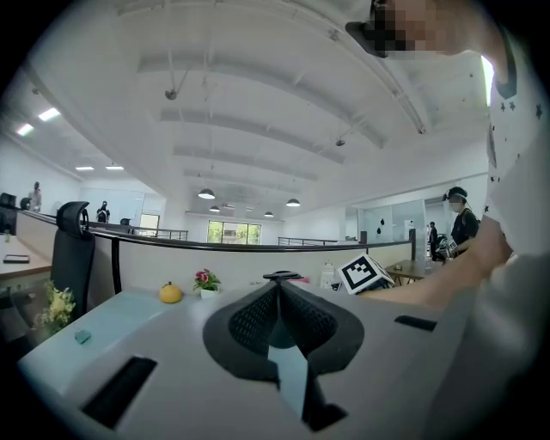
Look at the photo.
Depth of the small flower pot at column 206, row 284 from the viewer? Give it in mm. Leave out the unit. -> 483
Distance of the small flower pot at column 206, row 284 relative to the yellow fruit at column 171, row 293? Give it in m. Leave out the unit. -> 0.159
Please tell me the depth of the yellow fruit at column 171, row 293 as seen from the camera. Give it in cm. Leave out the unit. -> 40.7
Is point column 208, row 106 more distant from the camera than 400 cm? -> No.
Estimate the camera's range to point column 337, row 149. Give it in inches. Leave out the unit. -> 133.2
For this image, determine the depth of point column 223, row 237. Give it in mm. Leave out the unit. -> 5961
